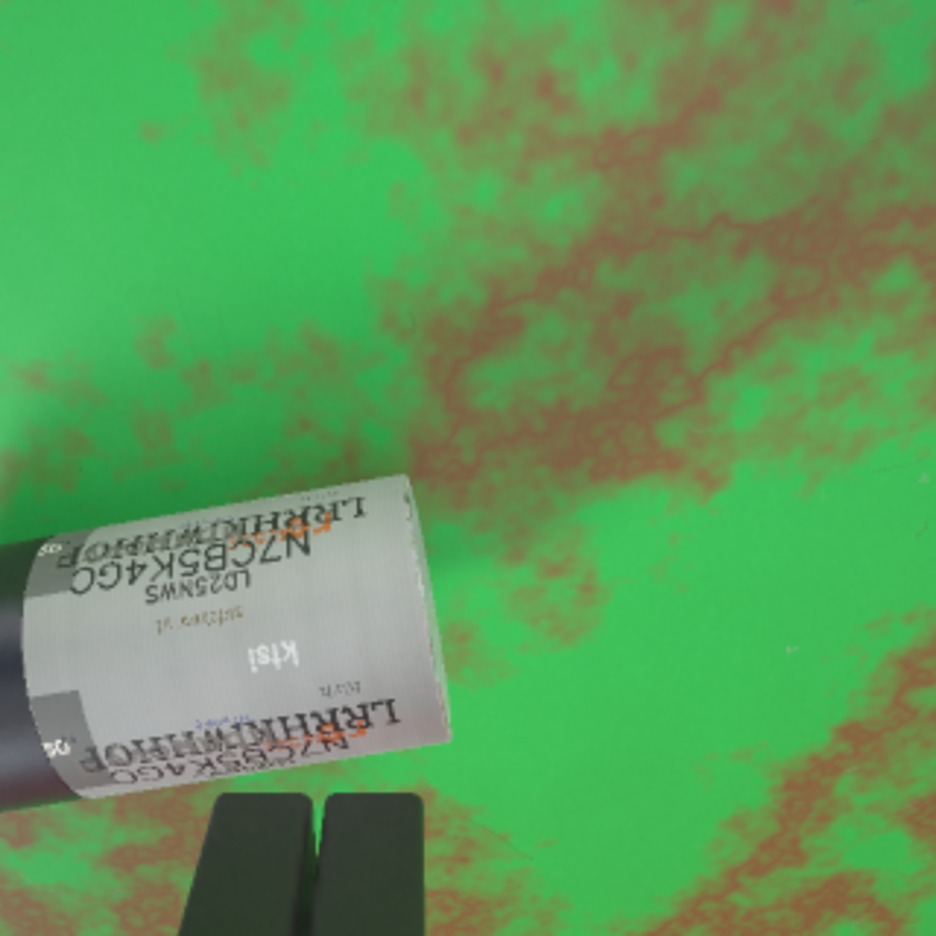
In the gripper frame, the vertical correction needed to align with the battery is 2.0 centimetres up.
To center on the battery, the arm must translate left.
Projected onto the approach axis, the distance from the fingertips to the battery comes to 1.2 centimetres.
